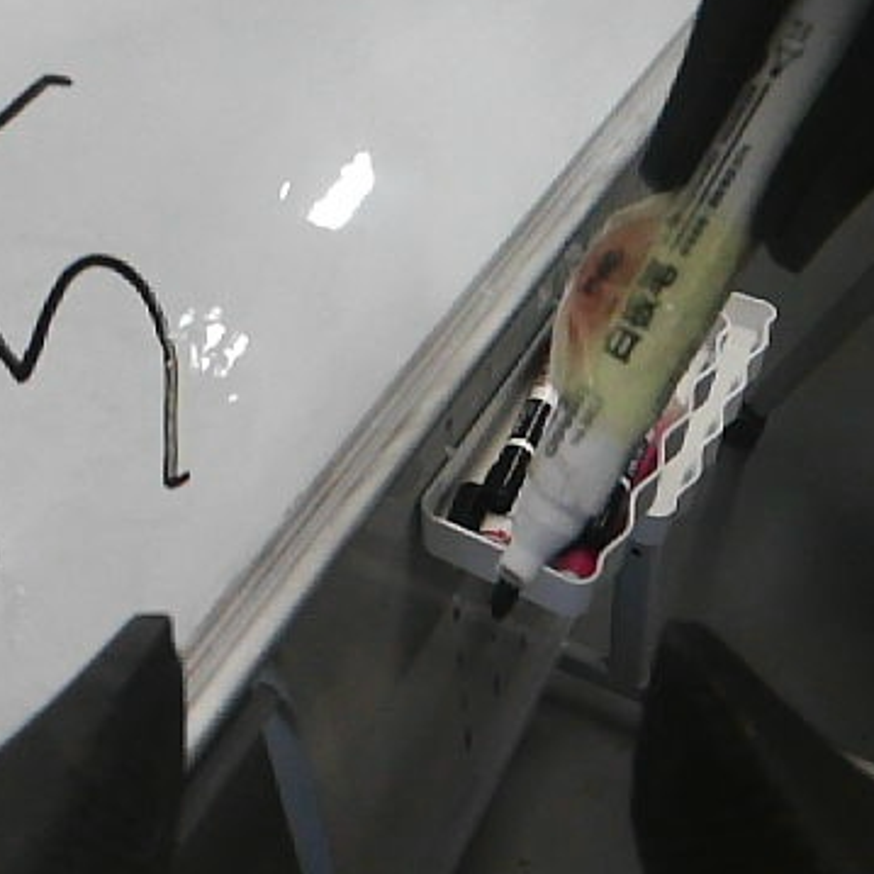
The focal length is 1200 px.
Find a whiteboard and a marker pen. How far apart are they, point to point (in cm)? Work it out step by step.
Whiteboard: pixel (342, 42), depth ≈ 41.6 cm
Marker pen: pixel (653, 276), depth ≈ 20.9 cm
Offset in the image plane ≈ 11.7 cm
Depth offset = 41.6 − 20.9 = 20.7 cm
Total distance = √(offset in the image plane² + depth offset²) = √(11.7² + 20.7²) = 23.8 cm
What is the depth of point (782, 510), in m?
1.43
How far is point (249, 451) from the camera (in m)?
0.34
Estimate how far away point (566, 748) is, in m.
1.22
